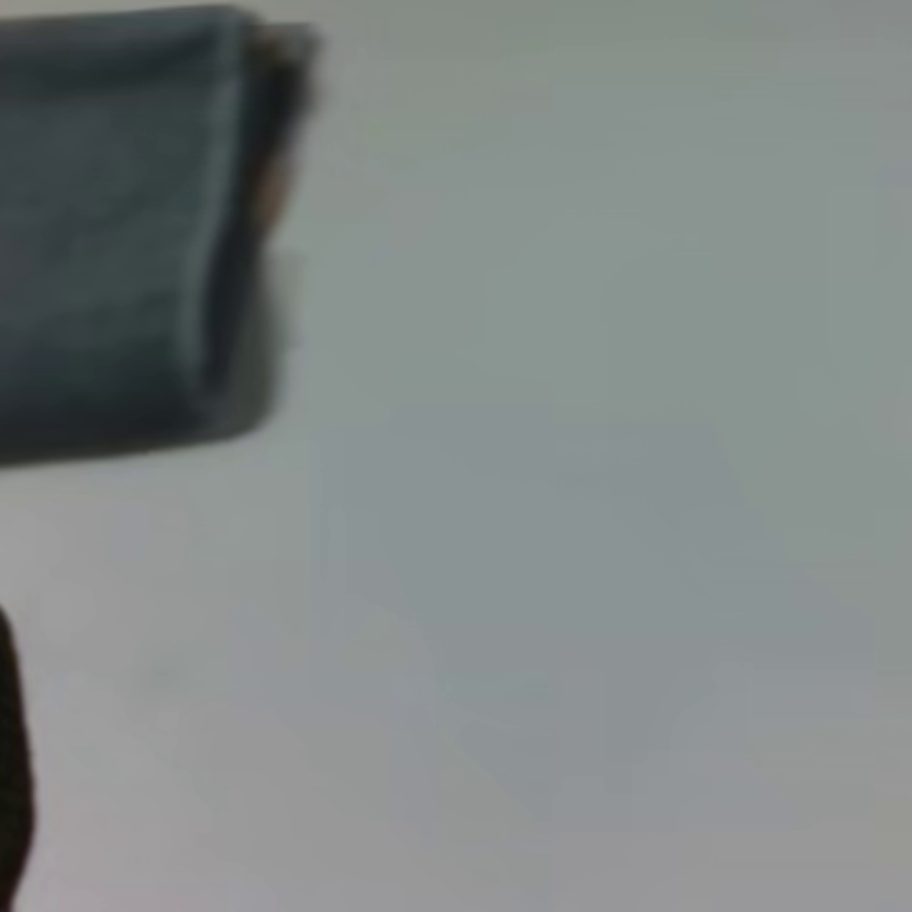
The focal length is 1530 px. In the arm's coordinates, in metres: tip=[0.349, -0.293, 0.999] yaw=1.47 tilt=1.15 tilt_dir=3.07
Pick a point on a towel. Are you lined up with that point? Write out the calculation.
Towel: at (6, 230)
Where the gripper would land if lowered straight down: below the image
Error right in the image ≈ -0.180 m
Error up in the image ≈ 0.294 m
Image right, in the arm's axes = (cos(yaw), sin(yaw)) = (cos(1.47), sin(1.47)) = (0.101, 0.995)
Image up, in the arm's axes = (-sin(yaw), cos(yaw)) = (-0.995, 0.101)
Move = error right * image right + error up * image up = -0.180 * (0.101, 0.995) + 0.294 * (-0.995, 0.101) = (-0.311, -0.149) m
Target = tip + move = (0.349, -0.293) + (-0.311, -0.149) = (0.038, -0.442) m
Length of the move = sqrt((-0.311)^2 + (-0.149)^2) = 0.345 m
Lined up (within 0.02 m)? 0.345 >= 0.02, so no
